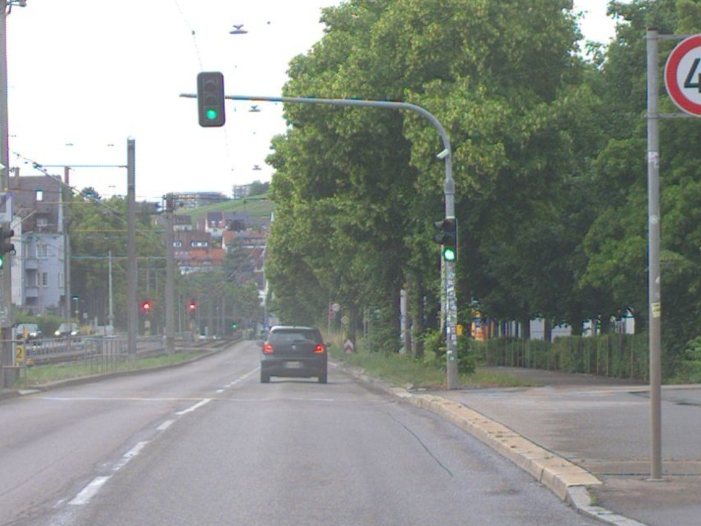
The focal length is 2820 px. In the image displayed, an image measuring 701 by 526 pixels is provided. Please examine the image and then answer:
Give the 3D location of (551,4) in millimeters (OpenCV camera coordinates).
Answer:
(4457, -5686, 62679)

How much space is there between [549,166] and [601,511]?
1584 inches

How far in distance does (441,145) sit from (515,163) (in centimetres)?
196

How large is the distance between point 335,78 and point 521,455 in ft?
124

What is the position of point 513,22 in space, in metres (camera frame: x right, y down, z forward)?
(3.44, -5.02, 59.63)

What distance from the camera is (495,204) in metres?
61.3

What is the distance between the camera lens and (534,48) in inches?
2374

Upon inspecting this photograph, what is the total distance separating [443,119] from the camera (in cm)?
5823

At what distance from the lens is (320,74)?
62914 mm

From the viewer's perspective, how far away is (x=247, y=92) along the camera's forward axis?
53452 millimetres

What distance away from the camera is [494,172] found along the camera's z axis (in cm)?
5707

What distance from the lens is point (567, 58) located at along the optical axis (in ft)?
202

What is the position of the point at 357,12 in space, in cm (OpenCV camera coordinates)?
(14, -559, 6364)

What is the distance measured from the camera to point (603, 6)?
6208 cm

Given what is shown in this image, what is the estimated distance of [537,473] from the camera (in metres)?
23.2
